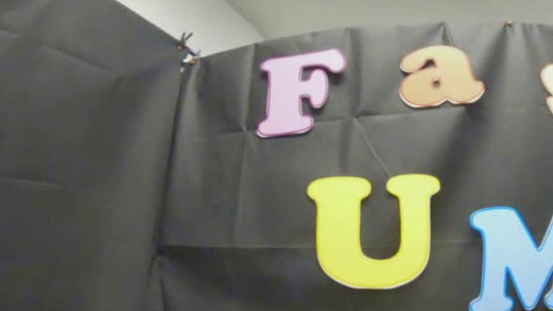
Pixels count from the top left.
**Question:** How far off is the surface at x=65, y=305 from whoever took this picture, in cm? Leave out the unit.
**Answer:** 72.3

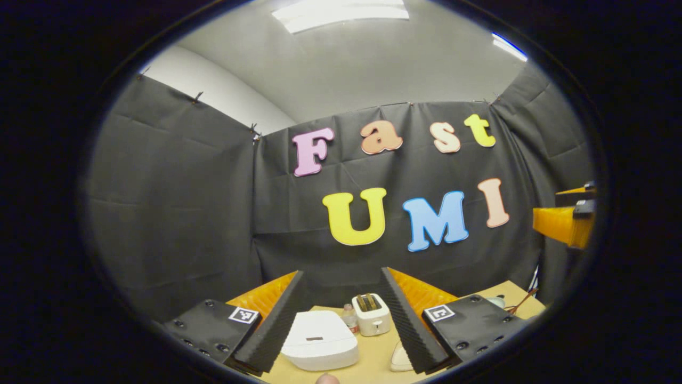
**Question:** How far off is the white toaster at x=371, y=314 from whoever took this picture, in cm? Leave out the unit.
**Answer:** 54.2

